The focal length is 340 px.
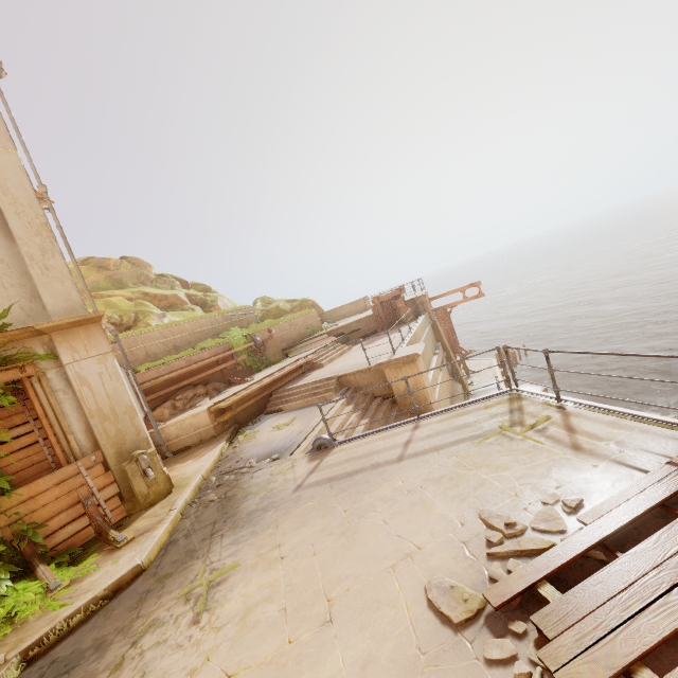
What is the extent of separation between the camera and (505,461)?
196 inches

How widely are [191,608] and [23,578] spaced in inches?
153

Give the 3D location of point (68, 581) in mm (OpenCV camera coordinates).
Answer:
(-4504, 4028, 5641)

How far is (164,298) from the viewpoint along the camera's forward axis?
2412 cm

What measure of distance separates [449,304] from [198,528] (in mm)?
19629

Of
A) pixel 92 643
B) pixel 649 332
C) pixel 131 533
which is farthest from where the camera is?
pixel 649 332

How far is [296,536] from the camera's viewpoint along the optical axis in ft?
16.5

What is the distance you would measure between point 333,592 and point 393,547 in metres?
0.86

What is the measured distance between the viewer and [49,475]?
21.9 ft

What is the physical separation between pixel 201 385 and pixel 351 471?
9.82 meters

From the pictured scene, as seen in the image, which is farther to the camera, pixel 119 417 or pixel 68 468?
pixel 119 417

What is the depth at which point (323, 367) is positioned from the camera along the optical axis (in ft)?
51.4

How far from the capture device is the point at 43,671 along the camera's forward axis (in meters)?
4.20

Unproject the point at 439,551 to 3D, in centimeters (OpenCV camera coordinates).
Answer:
(113, 240, 383)

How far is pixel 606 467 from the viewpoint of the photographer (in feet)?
13.6

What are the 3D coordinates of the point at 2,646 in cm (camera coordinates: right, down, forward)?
(-462, 423, 466)

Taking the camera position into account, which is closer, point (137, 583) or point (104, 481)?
point (137, 583)

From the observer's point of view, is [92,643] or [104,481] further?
[104,481]

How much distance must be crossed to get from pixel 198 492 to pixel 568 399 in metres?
7.85

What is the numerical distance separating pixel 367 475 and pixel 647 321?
118ft

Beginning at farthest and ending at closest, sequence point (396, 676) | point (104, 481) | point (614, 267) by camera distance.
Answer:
point (614, 267) → point (104, 481) → point (396, 676)

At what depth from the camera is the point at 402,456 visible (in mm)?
6215

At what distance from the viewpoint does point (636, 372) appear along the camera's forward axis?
2198cm
